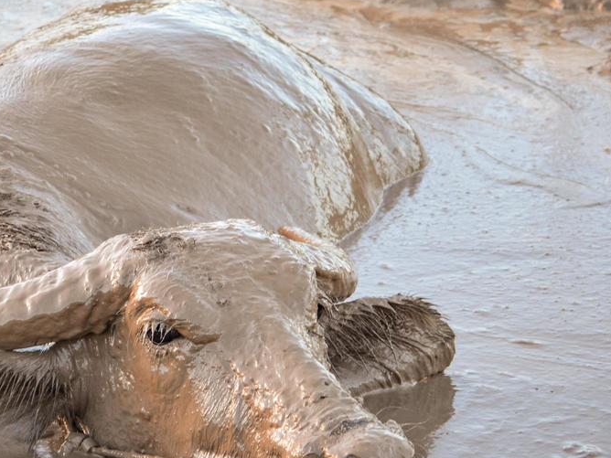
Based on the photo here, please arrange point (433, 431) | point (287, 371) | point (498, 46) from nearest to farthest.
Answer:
point (287, 371), point (433, 431), point (498, 46)

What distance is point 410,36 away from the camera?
8.81 metres

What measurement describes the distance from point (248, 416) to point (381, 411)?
34.7 inches

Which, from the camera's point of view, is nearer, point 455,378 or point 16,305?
point 16,305

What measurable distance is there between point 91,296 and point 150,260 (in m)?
0.18

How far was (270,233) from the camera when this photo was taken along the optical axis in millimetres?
3832

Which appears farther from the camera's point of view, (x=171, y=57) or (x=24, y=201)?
(x=171, y=57)

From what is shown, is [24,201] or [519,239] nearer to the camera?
[24,201]

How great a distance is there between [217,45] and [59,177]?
4.34 feet

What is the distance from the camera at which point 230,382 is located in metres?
3.49

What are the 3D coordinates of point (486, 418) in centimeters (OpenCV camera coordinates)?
(54, 57, 419)

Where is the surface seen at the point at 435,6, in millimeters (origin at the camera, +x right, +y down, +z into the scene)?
(869, -1493, 9364)

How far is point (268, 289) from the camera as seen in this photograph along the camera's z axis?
3616 millimetres

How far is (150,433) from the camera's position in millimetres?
3731

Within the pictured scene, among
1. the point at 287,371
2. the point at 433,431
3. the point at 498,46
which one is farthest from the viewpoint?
the point at 498,46

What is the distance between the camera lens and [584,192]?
249 inches

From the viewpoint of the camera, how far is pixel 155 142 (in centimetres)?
510

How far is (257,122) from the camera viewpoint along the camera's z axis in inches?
218

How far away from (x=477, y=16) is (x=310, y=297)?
579 cm

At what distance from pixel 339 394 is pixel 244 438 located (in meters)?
0.28

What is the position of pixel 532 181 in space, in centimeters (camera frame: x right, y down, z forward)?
(105, -22, 647)

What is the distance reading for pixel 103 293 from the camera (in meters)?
3.60

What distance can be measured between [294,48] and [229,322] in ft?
10.4
